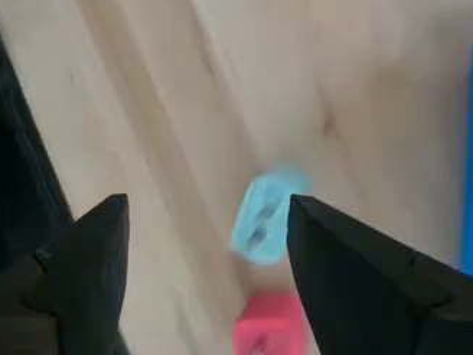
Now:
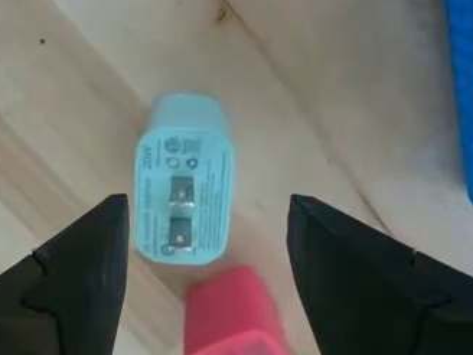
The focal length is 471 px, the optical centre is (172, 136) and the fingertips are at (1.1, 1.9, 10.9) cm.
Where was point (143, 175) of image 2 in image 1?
[248, 198]
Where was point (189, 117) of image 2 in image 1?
[284, 176]
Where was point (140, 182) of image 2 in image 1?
[245, 201]
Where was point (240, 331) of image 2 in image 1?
[273, 317]
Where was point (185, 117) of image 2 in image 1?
[282, 175]
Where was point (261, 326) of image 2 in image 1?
[288, 320]
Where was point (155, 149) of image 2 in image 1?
[259, 188]
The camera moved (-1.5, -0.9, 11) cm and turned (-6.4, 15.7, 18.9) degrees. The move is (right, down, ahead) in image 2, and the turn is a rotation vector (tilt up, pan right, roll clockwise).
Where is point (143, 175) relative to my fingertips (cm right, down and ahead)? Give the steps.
Same point in image 1: (248, 198)
Lens distortion: small
Without the rotation = (248, 198) rotated by (6.4, -15.7, -18.9) degrees = (127, 139)
Disparity in y = 139 - 175 = -36 px
Pixels from centre = 139 - 136 = 3 px
Depth = (focal length * move down - pixels from centre * move ahead) / disparity = (471 * (-0.9) - 3 * 11) / (-36) = (-423.9 - 33) / (-36) = -456.9 / (-36) = 12.7 cm
Right of the camera = (x - centre x) * depth / focal length = (143 - 172) * 12.7 / 471 = -0.8 cm
Down from the camera = (y - centre y) * depth / focal length = (175 - 136) * 12.7 / 471 = 1.1 cm
Offset = (right, down, depth) - fingertips = (-0.8, 1.1, 12.7) - (1.1, 1.9, 10.9) = (-1.9, -0.8, 1.8) cm
Between the fingers? no
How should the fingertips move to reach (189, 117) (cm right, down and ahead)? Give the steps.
Same point in image 1: (284, 176)
Lens distortion: small
Without the rotation = (284, 176) rotated by (6.4, -15.7, -18.9) degrees = (153, 107)
Disparity in x = 153 - 189 = -36 px
Pixels from centre = 153 - 172 = -19 px
Depth = (focal length * move right - pixels from centre * move ahead) / disparity = (471 * (-1.5) - (-19) * 11) / (-36) = (-706.5 - (-209)) / (-36) = -497.5 / (-36) = 13.8 cm
Right of the camera = (x - centre x) * depth / focal length = (189 - 172) * 13.8 / 471 = 0.5 cm
Down from the camera = (y - centre y) * depth / focal length = (117 - 136) * 13.8 / 471 = -0.6 cm
Offset = (right, down, depth) - fingertips = (0.5, -0.6, 13.8) - (1.1, 1.9, 10.9) = (-0.6, -2.5, 2.9) cm
Between the fingers? no
